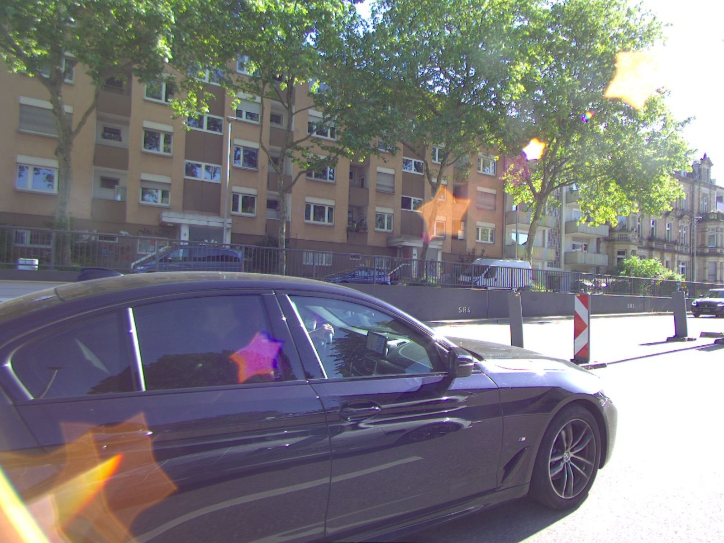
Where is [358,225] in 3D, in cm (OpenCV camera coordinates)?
(-23, -302, 3051)

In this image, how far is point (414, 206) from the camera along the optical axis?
1360 inches

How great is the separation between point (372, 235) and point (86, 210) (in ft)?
56.1

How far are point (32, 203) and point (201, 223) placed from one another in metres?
7.77

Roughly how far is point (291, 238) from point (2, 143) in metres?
14.9

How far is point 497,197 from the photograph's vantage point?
37.6 m

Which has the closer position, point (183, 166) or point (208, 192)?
point (208, 192)

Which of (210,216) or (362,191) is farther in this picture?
(362,191)

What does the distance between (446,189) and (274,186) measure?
1384 cm

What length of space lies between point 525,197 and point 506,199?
187 inches

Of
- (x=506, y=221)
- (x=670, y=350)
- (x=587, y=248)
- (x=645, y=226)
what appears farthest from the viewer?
(x=645, y=226)

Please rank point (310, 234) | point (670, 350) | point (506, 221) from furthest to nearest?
point (506, 221)
point (310, 234)
point (670, 350)

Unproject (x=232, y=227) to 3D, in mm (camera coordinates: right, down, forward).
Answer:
(-7711, -2520, 26784)

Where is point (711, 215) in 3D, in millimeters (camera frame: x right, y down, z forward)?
(42277, -6540, 53012)

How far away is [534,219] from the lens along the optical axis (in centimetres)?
3142

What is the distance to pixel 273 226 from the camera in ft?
92.0

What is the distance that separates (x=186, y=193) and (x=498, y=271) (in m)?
19.8

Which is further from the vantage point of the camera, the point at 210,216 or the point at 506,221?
the point at 506,221

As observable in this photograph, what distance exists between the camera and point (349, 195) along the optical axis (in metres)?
30.6

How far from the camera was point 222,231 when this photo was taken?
80.2 ft

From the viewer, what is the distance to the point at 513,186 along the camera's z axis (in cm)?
3335

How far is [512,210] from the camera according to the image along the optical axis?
1456 inches

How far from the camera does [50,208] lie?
73.6 feet
